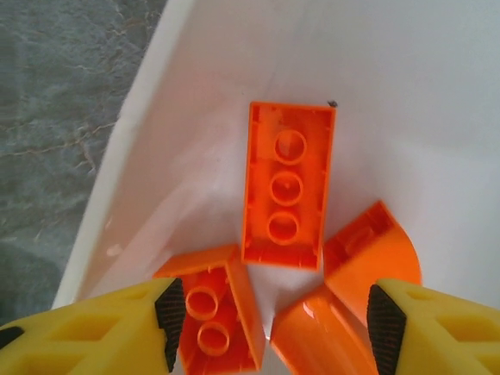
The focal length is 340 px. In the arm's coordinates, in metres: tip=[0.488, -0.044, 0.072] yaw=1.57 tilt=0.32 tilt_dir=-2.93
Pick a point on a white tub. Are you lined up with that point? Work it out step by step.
White tub: at (165, 134)
Where the gripper would land: (284, 241)
Offset right in the image ≈ -0.050 m
Offset up in the image ≈ 0.043 m
Image right, in the arm's axes = (cos(yaw), sin(yaw)) = (cos(1.57), sin(1.57)) = (0.001, 1.000)
Image up, in the arm's axes = (-sin(yaw), cos(yaw)) = (-1.000, 0.001)
Move = offset right × image right + offset up × image up = -0.050 × (0.001, 1.000) + 0.043 × (-1.000, 0.001) = (-0.043, -0.050) m
Goal = tip + move = (0.488, -0.044) + (-0.043, -0.050) = (0.445, -0.094) m
Distance to move = √((-0.043)² + (-0.050)²) = 0.066 m
Lined up (within 0.02 m)? 0.066 ≥ 0.02, so no
